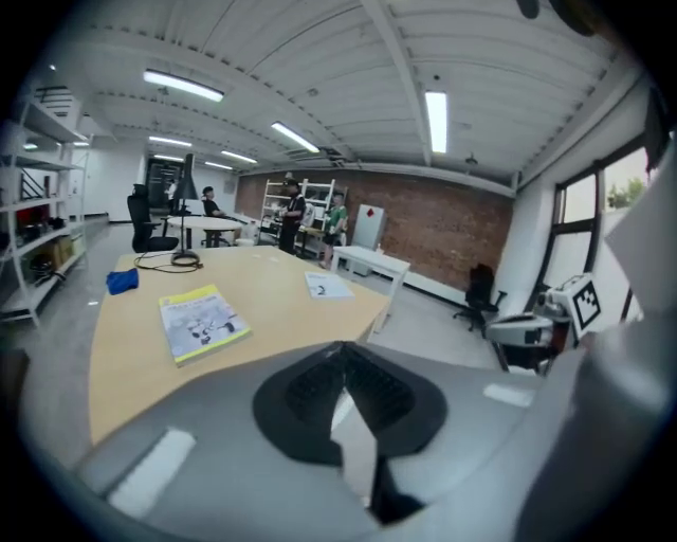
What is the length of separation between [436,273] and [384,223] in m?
1.548

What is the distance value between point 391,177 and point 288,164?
148.95 inches

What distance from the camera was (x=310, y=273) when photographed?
82.1 cm

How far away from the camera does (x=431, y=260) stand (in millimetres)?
3113

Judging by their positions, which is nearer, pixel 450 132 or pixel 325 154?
pixel 450 132

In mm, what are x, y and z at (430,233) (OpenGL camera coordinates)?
(1911, 650, -3087)

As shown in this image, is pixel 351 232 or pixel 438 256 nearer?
pixel 438 256

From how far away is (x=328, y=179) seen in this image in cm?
429.2

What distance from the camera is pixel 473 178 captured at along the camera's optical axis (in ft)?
7.153

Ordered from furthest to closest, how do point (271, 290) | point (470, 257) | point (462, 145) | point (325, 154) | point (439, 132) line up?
1. point (325, 154)
2. point (470, 257)
3. point (462, 145)
4. point (439, 132)
5. point (271, 290)

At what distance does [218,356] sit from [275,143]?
16.728ft

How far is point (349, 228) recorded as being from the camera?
408.1 cm

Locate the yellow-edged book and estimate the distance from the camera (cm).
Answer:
(204, 322), 31.2 cm

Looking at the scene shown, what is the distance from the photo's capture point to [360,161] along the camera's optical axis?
11.003 feet

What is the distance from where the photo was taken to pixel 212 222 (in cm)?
171.7

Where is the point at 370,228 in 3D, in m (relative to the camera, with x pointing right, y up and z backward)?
(0.630, 0.732, -3.158)

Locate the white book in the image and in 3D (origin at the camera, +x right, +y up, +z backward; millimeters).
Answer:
[328,285], at (-52, -98, -728)

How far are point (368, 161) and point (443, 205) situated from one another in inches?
88.48

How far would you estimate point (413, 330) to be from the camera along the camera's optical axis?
1794 mm
